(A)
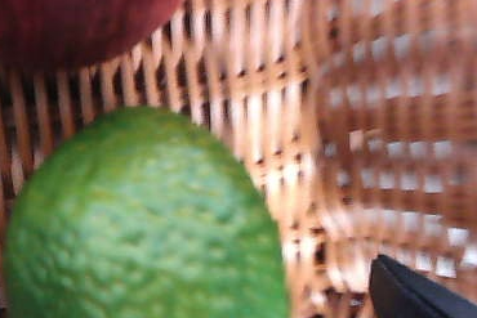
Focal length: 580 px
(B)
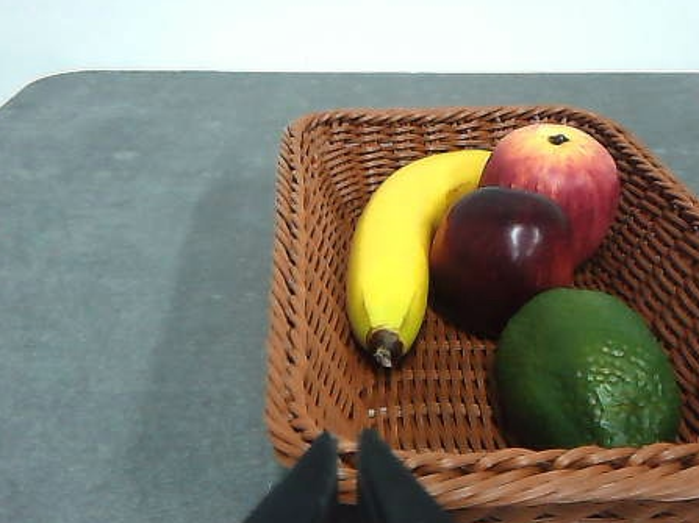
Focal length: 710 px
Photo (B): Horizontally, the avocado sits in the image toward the right.
